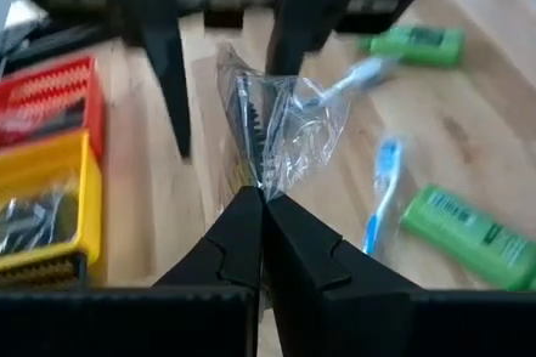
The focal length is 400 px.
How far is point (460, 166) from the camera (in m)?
0.318
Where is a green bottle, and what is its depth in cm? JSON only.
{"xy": [487, 248], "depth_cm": 25.6}
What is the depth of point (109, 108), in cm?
45.8
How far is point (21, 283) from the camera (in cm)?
31.3
